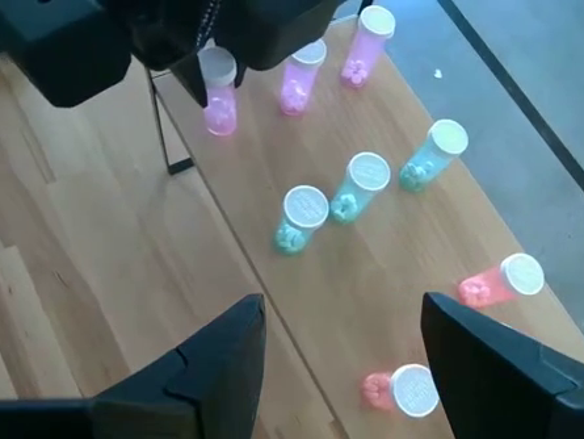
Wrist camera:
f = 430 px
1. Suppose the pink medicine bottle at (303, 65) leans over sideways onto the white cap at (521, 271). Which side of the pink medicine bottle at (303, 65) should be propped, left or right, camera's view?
right
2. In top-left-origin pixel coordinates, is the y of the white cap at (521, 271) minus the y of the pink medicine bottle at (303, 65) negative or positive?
positive
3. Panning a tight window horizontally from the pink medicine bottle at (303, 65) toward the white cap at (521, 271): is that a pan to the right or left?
right
